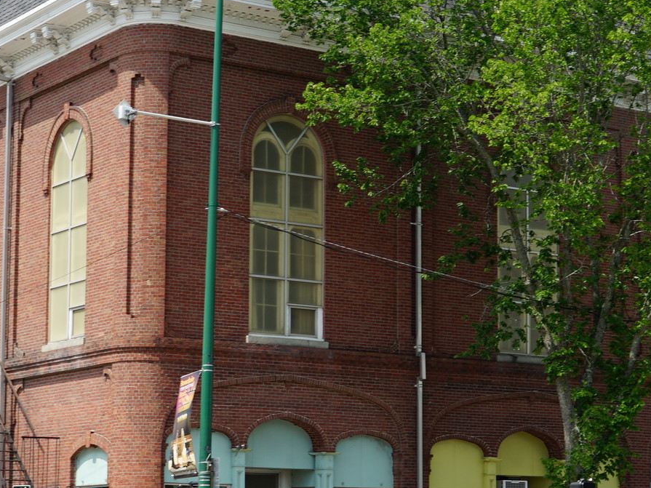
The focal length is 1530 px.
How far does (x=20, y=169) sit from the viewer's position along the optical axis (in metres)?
30.4

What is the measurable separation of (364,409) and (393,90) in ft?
19.9

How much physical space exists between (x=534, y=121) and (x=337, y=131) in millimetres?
6214

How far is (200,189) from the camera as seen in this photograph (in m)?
27.0

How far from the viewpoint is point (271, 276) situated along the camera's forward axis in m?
27.9

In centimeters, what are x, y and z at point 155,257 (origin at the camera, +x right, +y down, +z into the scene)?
(-293, 22, 2634)

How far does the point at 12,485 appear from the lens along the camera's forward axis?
28194mm

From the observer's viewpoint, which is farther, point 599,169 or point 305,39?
point 305,39

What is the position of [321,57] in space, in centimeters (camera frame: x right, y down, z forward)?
(-8, -328, 2687)

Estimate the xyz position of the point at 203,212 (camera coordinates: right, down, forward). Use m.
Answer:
(-2.16, -0.57, 27.00)

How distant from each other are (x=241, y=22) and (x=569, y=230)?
298 inches

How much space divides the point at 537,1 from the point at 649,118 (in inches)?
140

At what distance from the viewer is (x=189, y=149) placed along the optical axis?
27.0 meters

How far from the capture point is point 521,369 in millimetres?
30430

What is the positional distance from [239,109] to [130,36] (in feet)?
7.75

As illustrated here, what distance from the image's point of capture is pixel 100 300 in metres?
27.1

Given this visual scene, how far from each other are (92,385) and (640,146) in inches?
410

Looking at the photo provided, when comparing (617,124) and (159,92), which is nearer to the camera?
(159,92)

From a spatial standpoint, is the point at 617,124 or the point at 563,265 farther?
the point at 617,124

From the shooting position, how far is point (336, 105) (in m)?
25.6

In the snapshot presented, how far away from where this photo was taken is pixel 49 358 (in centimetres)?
2834
